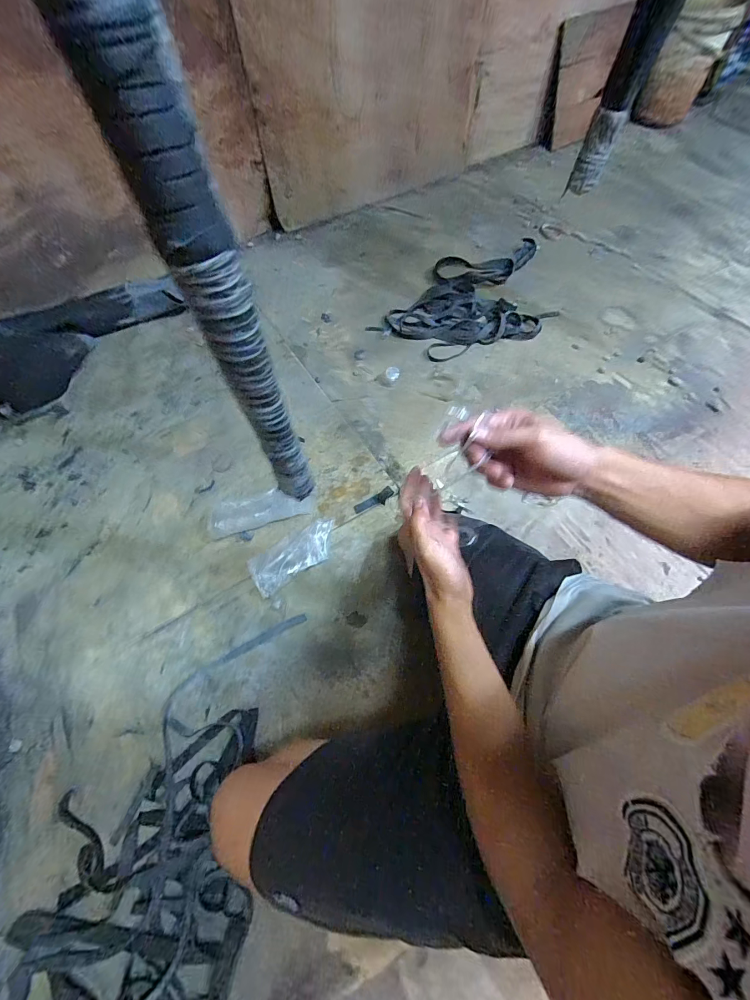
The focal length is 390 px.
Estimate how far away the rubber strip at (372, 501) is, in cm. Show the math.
Endpoints: (355, 514), (395, 490)
Physical size ≈ 11.1 cm
Apparent size = √((395 − 355)² + (514 − 490)²) = 47 px
Depth = focal length × physical size / apparent size = 390 × 11.1 / 47 = 92.1 cm
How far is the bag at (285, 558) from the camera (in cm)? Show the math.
Endpoints: (251, 579), (333, 525)
Physical size ≈ 21.6 cm
Apparent size = √((333 − 251)² + (579 − 525)²) = 98 px
Depth = focal length × physical size / apparent size = 390 × 21.6 / 98 = 86.0 cm
